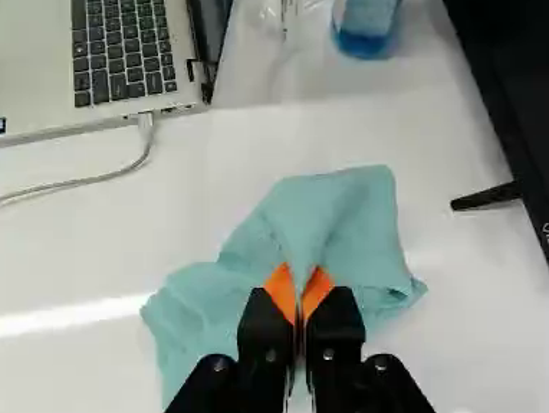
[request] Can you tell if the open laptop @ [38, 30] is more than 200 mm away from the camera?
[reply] Yes
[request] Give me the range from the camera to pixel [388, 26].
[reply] It's about 359 mm away.
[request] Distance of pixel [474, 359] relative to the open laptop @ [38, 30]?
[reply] I'd say 550 mm.
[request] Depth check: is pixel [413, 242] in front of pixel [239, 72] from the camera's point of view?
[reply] Yes
